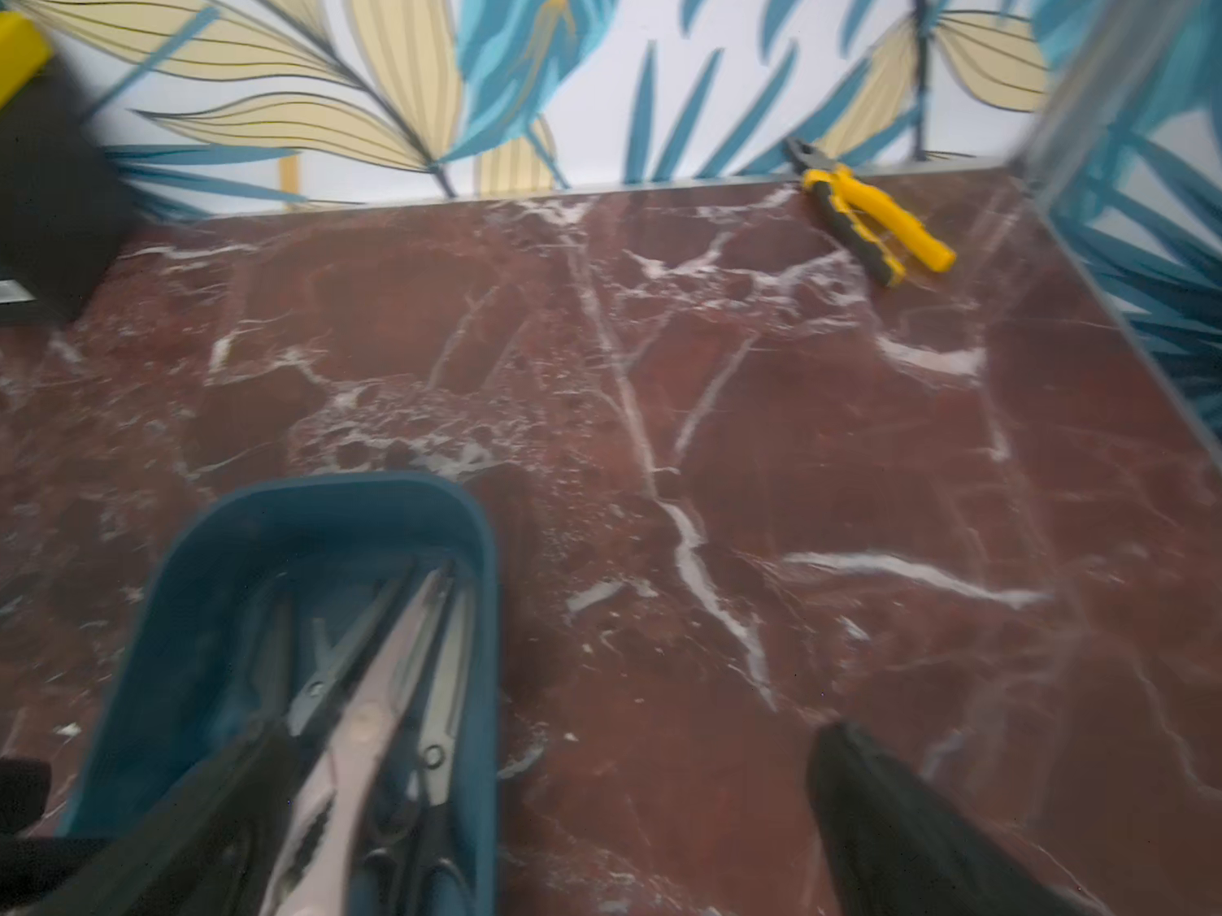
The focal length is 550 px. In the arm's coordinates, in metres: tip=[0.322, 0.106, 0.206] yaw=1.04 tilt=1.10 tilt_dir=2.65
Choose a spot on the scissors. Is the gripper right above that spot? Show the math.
Scissors: at (308, 883)
Spot straight below the gripper: (584, 826)
Offset right in the picture ≈ -0.107 m
Offset up in the picture ≈ -0.020 m
Picture right, in the arm's axes = (cos(yaw), sin(yaw)) = (cos(1.04), sin(1.04)) = (0.506, 0.862)
Picture up, in the arm's axes = (-sin(yaw), cos(yaw)) = (-0.862, 0.506)
Move = offset right * picture right + offset up * picture up = -0.107 * (0.506, 0.862) + (-0.020) * (-0.862, 0.506) = (-0.037, -0.102) m
Goal = tip + move = (0.322, 0.106) + (-0.037, -0.102) = (0.285, 0.004) m
Distance to move = sqrt((-0.037)^2 + (-0.102)^2) = 0.109 m
Lined up (within 0.02 m)? 0.109 >= 0.02, so no
